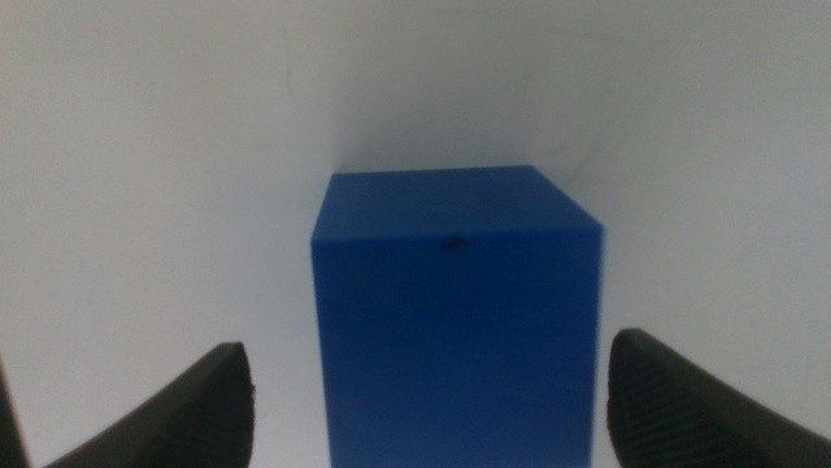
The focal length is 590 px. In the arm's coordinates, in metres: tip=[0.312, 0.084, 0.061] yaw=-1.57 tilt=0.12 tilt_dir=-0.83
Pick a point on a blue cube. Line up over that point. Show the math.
Blue cube: pixel (453, 312)
Where the gripper would land: (434, 387)
Offset right in the image ≈ 0.004 m
Offset up in the image ≈ 0.019 m
Image right, in the arm's axes = (cos(yaw), sin(yaw)) = (cos(-1.57), sin(-1.57)) = (0.001, -1.000)
Image up, in the arm's axes = (-sin(yaw), cos(yaw)) = (1.000, 0.001)
Move = offset right × image right + offset up × image up = 0.004 × (0.001, -1.000) + 0.019 × (1.000, 0.001) = (0.019, -0.004) m
Target = tip + move = (0.312, 0.084) + (0.019, -0.004) = (0.331, 0.080) m
Distance to move = √(0.019² + (-0.004)²) = 0.019 m
Lined up before moving (within 0.02 m)? 0.019 < 0.02, so yes
